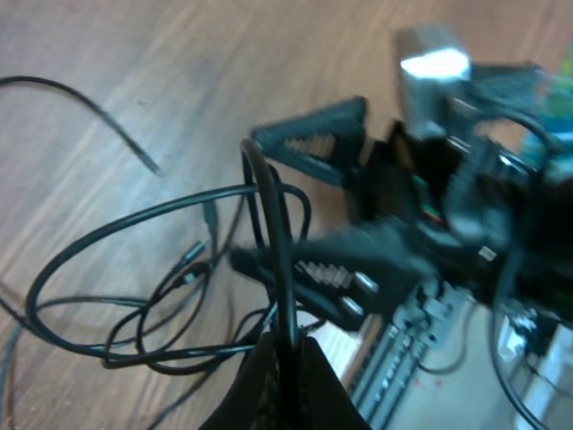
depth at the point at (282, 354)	0.084 metres
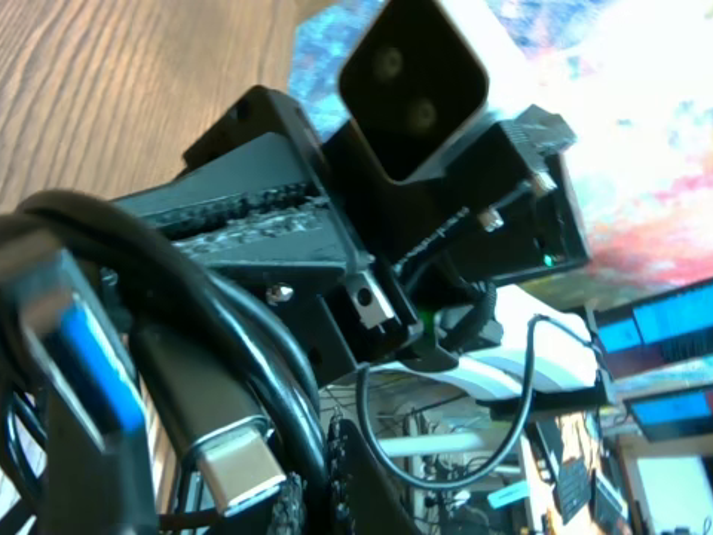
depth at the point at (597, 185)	1.106 metres
